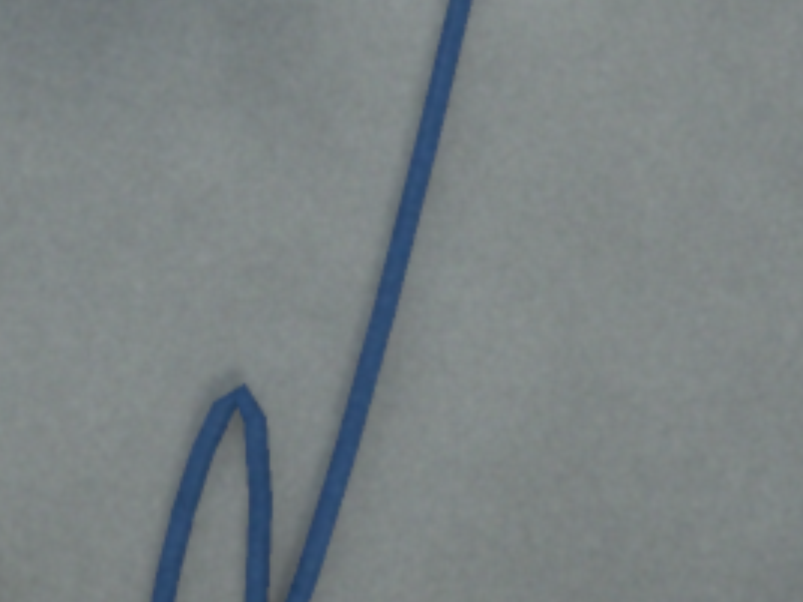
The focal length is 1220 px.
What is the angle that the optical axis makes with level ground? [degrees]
81°
